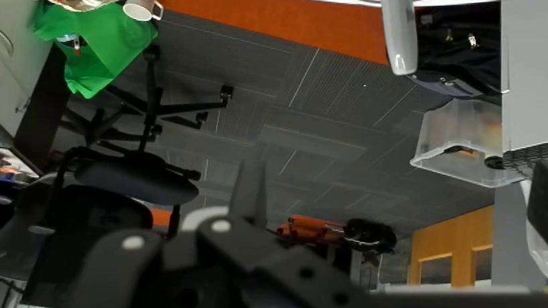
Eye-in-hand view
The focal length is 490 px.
depth of point x=300, y=56 (m) = 2.0
range to point x=350, y=290 (m) = 0.1
point x=217, y=186 distance from viewpoint (m) = 4.3
